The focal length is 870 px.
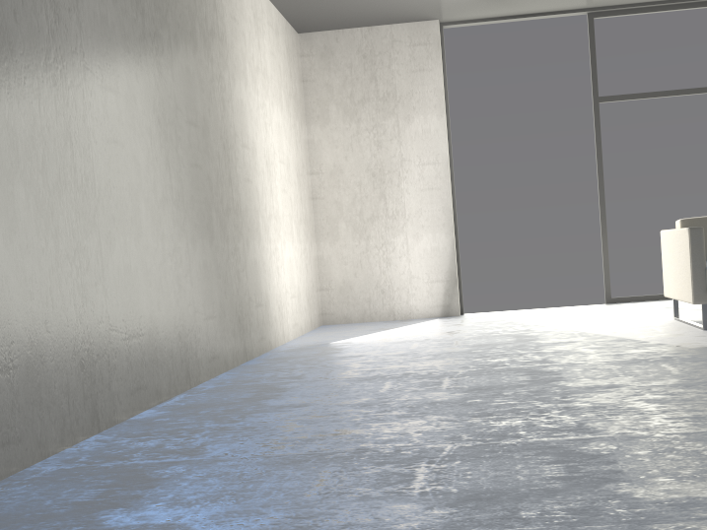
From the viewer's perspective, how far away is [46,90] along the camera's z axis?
306cm

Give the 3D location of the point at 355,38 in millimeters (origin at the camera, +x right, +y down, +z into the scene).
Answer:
(22, -1910, 7503)

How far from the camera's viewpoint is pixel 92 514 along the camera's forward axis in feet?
6.91

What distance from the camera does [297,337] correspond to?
659cm

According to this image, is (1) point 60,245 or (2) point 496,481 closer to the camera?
(2) point 496,481

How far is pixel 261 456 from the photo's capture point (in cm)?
258

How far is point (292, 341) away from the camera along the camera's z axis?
20.7 ft

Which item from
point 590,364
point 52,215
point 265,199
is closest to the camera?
point 52,215

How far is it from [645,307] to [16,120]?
518 cm

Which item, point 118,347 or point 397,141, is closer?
point 118,347

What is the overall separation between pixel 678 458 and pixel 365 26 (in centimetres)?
593

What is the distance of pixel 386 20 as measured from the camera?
7315 mm

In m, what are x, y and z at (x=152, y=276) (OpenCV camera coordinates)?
(-0.87, 0.05, 3.85)

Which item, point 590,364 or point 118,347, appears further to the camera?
point 590,364

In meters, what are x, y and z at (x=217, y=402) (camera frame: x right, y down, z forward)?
(-0.57, 0.58, 3.71)

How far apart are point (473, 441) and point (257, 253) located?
3.32 m

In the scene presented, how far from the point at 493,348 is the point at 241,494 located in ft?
9.43

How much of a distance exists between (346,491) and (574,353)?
8.21 feet

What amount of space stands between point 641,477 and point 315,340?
14.3 feet

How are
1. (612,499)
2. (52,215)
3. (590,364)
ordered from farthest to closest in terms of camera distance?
(590,364) > (52,215) > (612,499)

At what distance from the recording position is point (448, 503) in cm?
192

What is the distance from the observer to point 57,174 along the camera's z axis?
10.1ft

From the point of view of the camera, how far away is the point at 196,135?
462 cm
